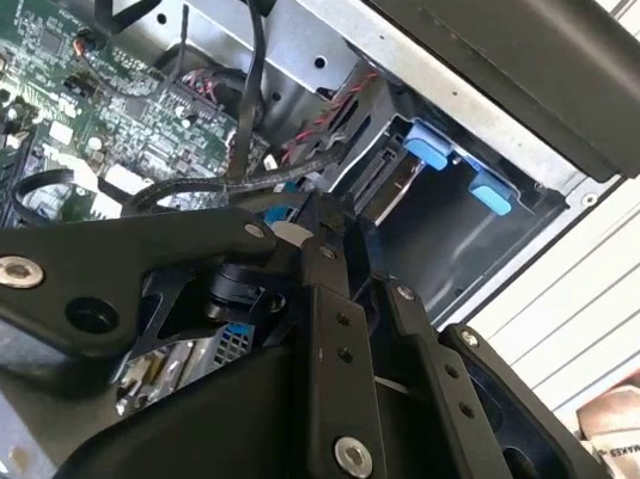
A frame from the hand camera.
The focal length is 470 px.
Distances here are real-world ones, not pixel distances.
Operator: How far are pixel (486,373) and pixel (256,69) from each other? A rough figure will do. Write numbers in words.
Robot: sixteen centimetres
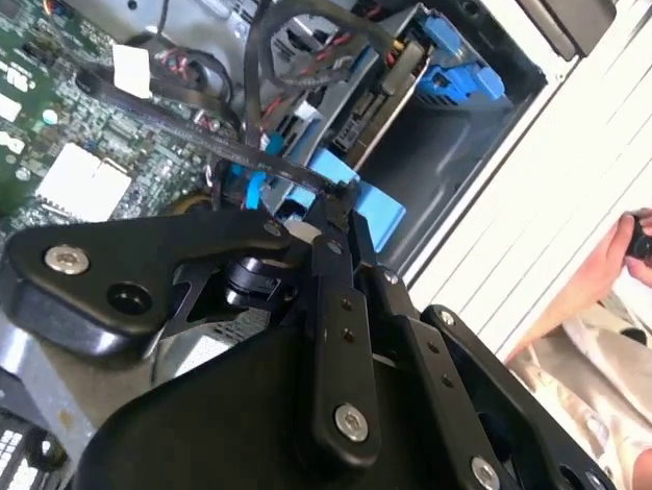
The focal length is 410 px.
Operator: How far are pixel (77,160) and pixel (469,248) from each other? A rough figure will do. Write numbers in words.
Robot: thirty-four centimetres
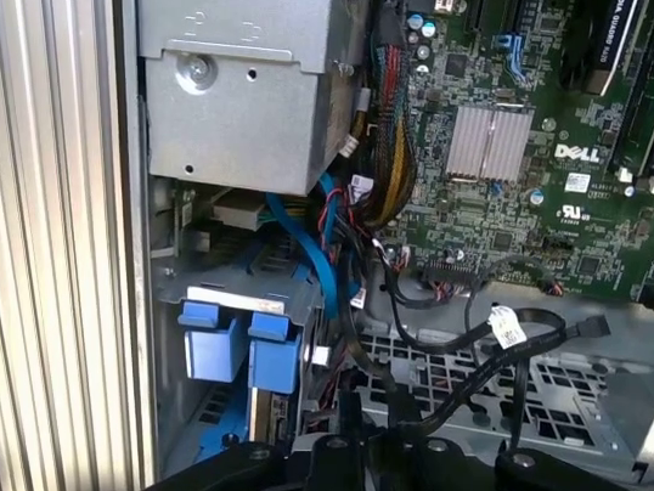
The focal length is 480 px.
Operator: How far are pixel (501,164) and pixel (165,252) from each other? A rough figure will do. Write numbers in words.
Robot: twenty centimetres
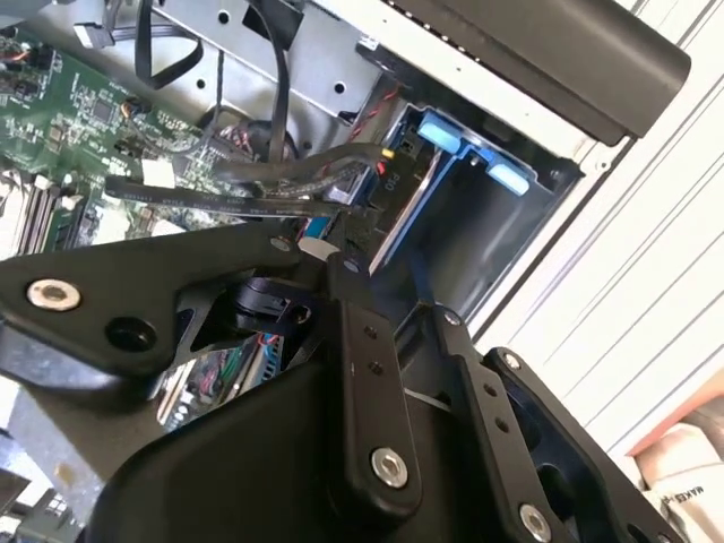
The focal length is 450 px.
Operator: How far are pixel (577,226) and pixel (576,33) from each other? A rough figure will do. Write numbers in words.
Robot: twenty-three centimetres
